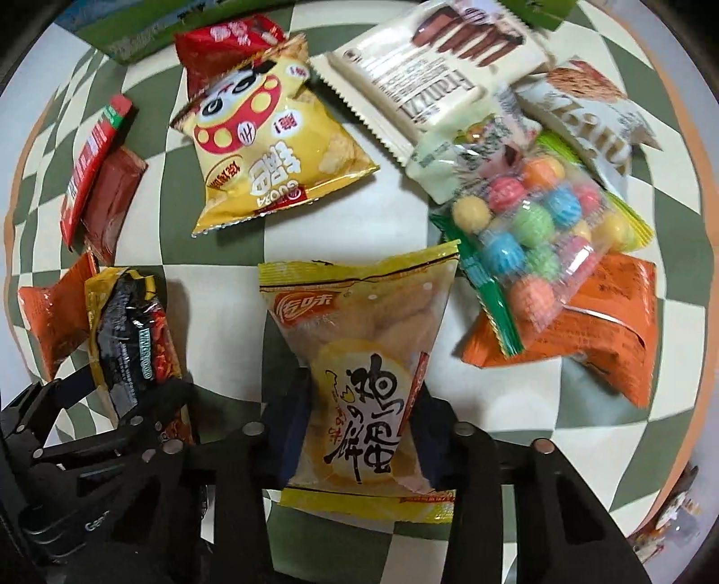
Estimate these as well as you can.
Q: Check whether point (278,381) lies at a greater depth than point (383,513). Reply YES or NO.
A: YES.
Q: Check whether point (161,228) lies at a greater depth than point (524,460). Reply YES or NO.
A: YES.
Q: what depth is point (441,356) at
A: About 4.3 inches.
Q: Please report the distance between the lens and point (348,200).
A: About 4.2 inches.
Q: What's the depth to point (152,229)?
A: About 4.8 inches.
